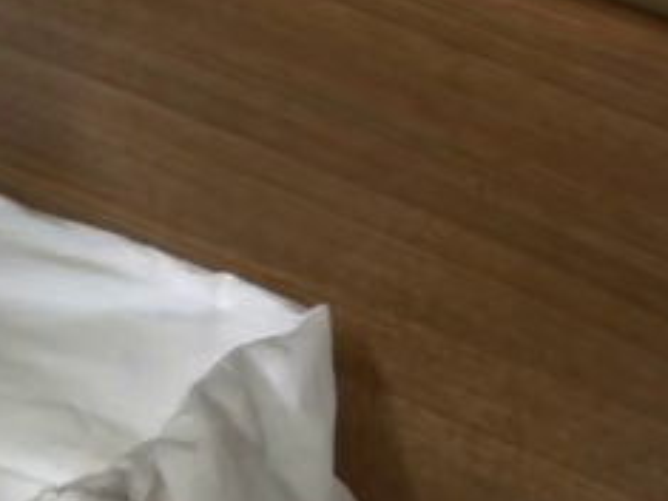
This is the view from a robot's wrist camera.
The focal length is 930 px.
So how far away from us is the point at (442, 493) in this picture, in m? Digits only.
0.317
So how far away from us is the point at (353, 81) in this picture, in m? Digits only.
0.357
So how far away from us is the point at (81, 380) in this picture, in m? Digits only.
0.315
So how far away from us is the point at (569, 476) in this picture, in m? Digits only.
0.322
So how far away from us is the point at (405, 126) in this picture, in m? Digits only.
0.353
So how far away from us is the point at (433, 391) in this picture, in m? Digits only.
0.326
